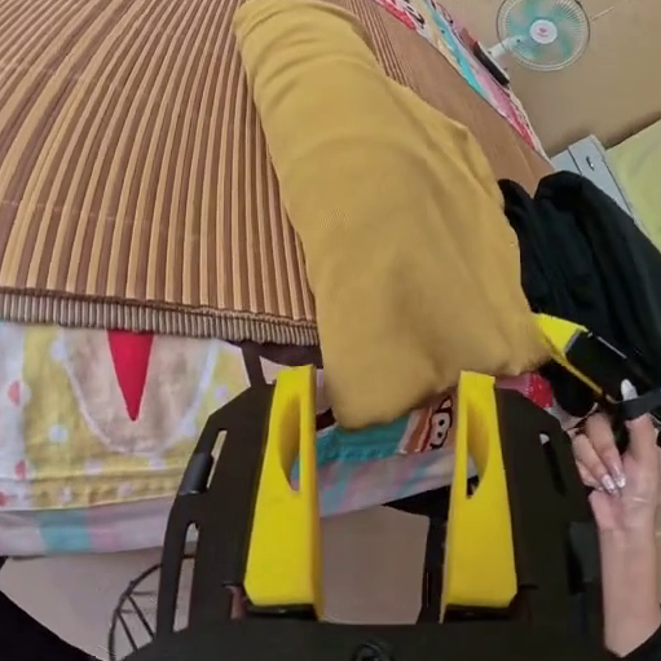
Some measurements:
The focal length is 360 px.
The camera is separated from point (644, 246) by 39.1 centimetres.
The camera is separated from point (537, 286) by 45.7 centimetres.
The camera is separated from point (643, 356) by 39.0 centimetres.
